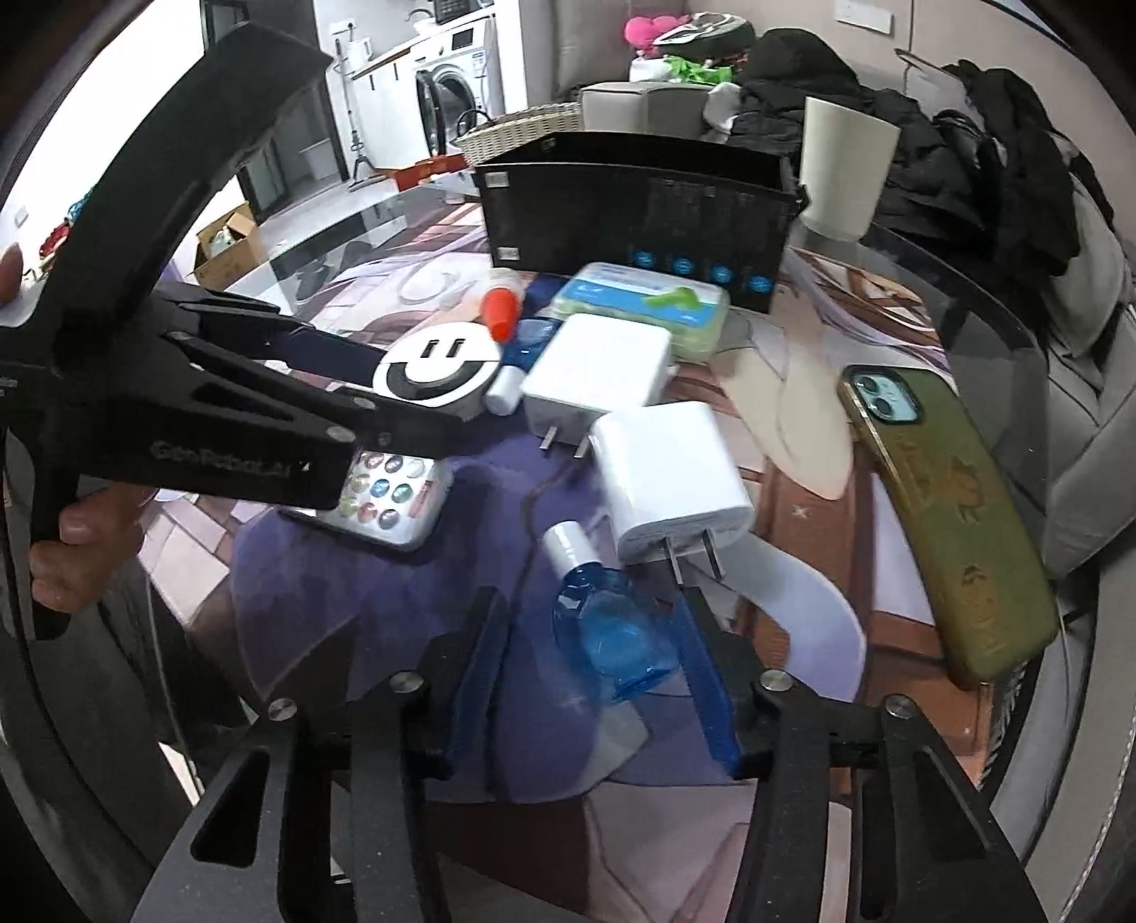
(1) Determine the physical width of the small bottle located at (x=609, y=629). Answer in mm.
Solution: 26 millimetres
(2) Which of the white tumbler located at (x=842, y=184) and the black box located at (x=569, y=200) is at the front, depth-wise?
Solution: The black box
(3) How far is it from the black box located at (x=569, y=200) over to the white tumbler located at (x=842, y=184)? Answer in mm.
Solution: 247 millimetres
